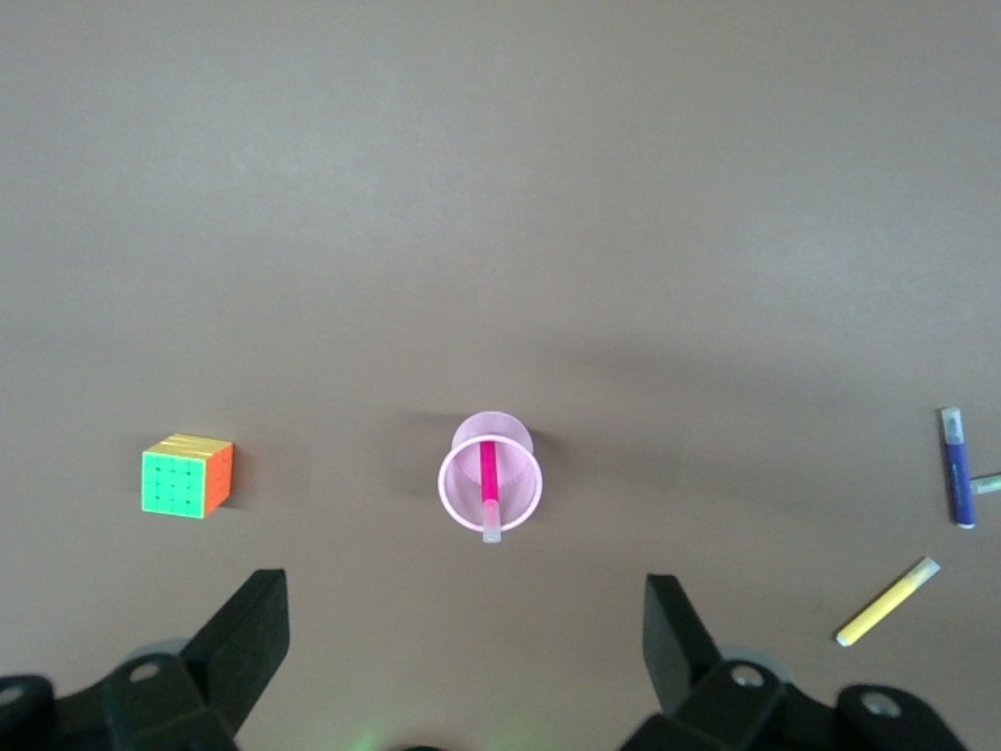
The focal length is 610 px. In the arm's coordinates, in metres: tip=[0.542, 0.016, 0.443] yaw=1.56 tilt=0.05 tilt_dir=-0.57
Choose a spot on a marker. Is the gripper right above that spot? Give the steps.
Marker: at (487, 474)
Where the gripper would land: (505, 387)
Gap right in the image: about -0.017 m
Gap up in the image: about -0.072 m
Image right, in the arm's axes = (cos(yaw), sin(yaw)) = (cos(1.56), sin(1.56)) = (0.011, 1.000)
Image up, in the arm's axes = (-sin(yaw), cos(yaw)) = (-1.000, 0.011)
Move = gap right * image right + gap up * image up = -0.017 * (0.011, 1.000) + (-0.072) * (-1.000, 0.011) = (0.072, -0.018) m
Goal = tip + move = (0.542, 0.016) + (0.072, -0.018) = (0.614, -0.002) m
Distance to move = sqrt(0.072^2 + (-0.018)^2) = 0.074 m
Lined up (within 0.02 m)? 0.074 >= 0.02, so no
